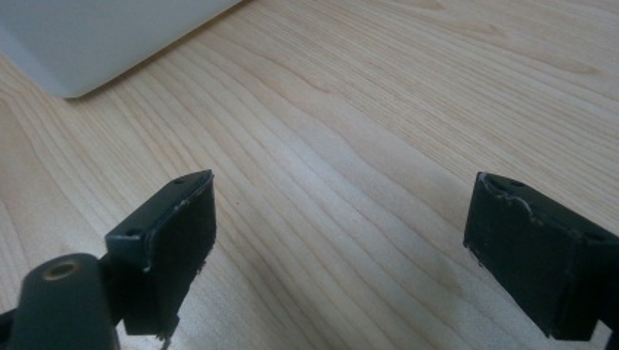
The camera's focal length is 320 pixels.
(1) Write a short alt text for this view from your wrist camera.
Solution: Black gripper fingers are held apart over a light wood-grain surface, with part of a pale grey object at the upper left.
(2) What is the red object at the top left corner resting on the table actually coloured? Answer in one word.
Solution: Grey
(3) How far away does the point near x=88, y=44 sit from the point where this was shot? Measure in metres. Answer in JSON.
Solution: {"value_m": 0.146}
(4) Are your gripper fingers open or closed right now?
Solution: Open, with nothing between them
